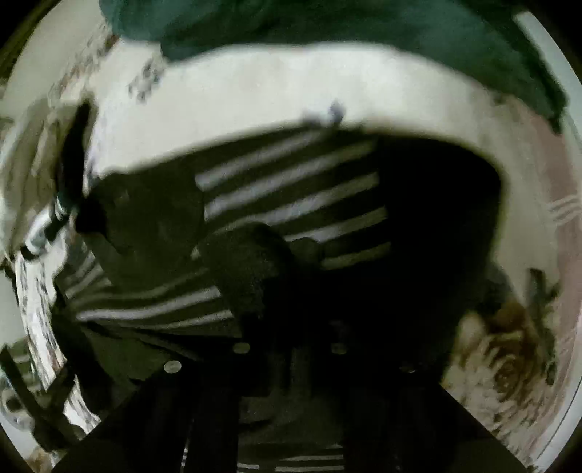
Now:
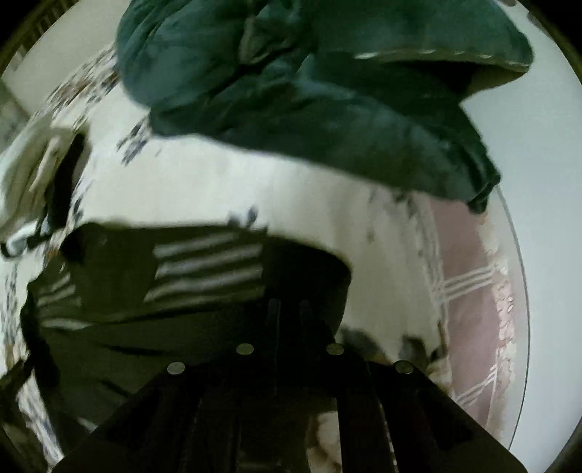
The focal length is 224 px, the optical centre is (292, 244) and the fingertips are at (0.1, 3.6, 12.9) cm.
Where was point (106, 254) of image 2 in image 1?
[130, 210]
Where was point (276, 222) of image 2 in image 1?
[375, 115]
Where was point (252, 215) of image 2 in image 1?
[339, 110]
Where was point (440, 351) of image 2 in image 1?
[557, 288]
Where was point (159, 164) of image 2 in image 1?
[187, 87]
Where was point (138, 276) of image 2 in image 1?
[178, 225]
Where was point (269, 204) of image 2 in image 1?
[359, 95]
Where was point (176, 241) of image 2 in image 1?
[230, 161]
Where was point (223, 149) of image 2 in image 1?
[271, 50]
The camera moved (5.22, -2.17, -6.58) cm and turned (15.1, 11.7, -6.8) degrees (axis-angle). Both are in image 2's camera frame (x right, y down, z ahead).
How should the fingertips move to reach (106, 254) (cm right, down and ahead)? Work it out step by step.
Match in image 1: (130, 210)
Lens distortion: too large to triangulate
Depth ≈ 19.7 cm
Right of the camera ≈ -22.3 cm
Down from the camera ≈ 1.3 cm
Offset = (right, down, depth) - fingertips = (-22.3, 1.3, 19.7) - (0.1, 3.6, 12.9) = (-22.4, -2.3, 6.8) cm
Would closing now pinch that exact spot? no
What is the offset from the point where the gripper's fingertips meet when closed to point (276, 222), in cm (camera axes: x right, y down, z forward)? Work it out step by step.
Match in image 1: (375, 115)
Lens distortion: too large to triangulate
Depth ≈ 22.4 cm
Right of the camera = (x - centre x) × depth / focal length = (276 - 292) × 22.4 / 224 = -1.6 cm
Down from the camera = (y - centre y) × depth / focal length = (222 - 244) × 22.4 / 224 = -2.2 cm
Offset = (right, down, depth) - fingertips = (-1.6, -2.2, 22.4) - (0.1, 3.6, 12.9) = (-1.7, -5.8, 9.5) cm
Would closing now pinch that exact spot? no
